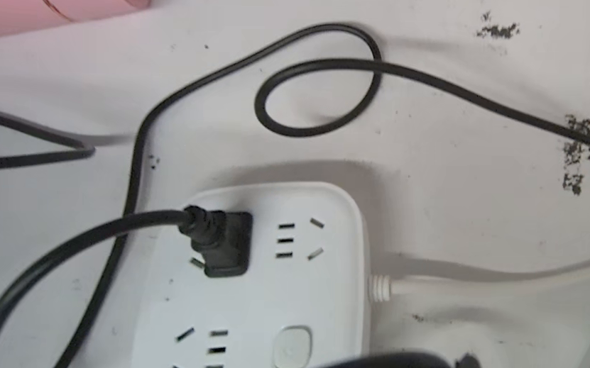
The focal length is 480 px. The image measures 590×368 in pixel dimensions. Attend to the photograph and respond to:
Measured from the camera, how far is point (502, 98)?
26.7 cm

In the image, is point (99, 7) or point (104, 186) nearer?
point (104, 186)

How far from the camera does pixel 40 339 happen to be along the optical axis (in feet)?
0.952

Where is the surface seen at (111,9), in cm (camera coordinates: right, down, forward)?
(-11.0, -10.5, 33.8)

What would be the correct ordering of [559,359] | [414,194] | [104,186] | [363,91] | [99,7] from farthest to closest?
[99,7] > [104,186] > [363,91] > [414,194] > [559,359]

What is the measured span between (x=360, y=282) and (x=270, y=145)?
0.343ft

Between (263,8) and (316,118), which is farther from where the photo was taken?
(263,8)

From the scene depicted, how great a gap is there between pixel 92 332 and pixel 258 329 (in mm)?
96

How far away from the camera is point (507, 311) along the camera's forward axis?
0.749ft

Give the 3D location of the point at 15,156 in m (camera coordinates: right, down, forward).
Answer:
(-0.151, -0.019, 0.336)

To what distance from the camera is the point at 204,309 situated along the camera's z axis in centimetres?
24.0

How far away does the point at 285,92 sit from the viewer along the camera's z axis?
1.009 feet

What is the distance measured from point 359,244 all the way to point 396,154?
0.214 ft

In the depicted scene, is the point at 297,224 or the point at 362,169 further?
the point at 362,169

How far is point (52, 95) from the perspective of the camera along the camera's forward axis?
0.348m

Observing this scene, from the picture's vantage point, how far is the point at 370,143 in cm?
28.0

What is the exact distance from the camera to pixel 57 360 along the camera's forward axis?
28.4 cm

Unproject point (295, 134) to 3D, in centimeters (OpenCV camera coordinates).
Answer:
(0.3, -2.8, 29.3)

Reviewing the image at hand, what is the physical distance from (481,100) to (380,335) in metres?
0.135

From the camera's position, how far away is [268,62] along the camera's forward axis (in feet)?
1.048

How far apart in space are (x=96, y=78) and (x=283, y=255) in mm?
183

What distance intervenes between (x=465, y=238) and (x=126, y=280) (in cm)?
17.5

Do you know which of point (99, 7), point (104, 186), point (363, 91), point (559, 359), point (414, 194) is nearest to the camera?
point (559, 359)
